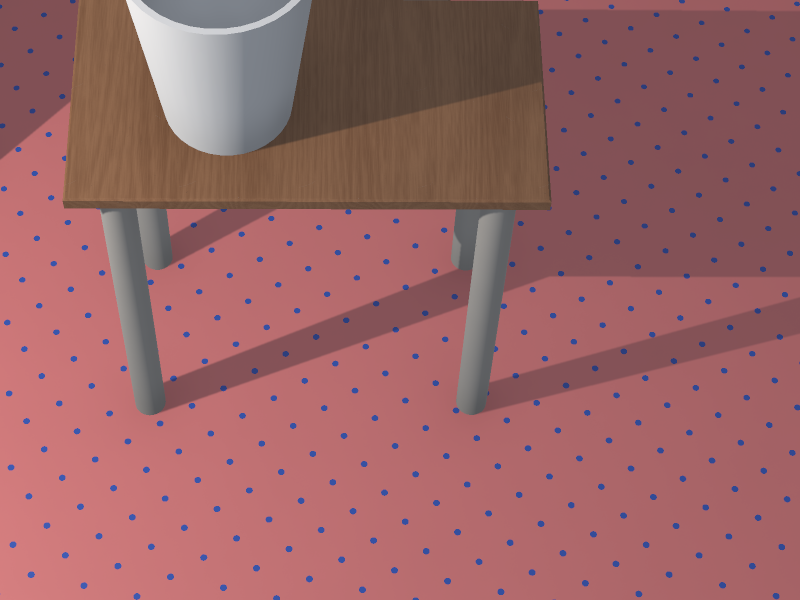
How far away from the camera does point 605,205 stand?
3.703ft

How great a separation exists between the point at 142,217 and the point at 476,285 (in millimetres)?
208

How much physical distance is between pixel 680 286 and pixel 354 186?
0.968 feet

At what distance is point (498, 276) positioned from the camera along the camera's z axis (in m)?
0.93

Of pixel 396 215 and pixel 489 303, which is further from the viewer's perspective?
pixel 396 215

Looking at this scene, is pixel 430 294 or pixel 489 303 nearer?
pixel 489 303

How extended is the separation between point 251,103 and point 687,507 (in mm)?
349

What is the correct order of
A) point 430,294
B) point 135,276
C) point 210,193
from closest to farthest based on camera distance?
1. point 210,193
2. point 135,276
3. point 430,294

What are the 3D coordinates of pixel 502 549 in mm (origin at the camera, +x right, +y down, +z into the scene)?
(53, 129, 1020)

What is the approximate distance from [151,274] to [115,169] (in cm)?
22.9

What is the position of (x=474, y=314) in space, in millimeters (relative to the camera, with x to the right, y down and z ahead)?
(37, 7, 968)

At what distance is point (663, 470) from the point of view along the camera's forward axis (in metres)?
1.04

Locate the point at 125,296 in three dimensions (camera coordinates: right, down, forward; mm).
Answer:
(-132, -2, 943)

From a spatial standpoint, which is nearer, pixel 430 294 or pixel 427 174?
pixel 427 174

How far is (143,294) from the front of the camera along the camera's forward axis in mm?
947

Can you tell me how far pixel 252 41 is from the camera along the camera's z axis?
2.601ft

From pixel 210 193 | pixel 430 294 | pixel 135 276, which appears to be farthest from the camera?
pixel 430 294

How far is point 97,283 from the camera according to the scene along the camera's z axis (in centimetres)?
109.2

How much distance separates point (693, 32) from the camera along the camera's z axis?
1.19 meters

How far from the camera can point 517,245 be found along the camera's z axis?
1.11 metres

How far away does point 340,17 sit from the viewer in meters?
0.92

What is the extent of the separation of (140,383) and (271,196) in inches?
7.63

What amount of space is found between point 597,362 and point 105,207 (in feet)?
1.07
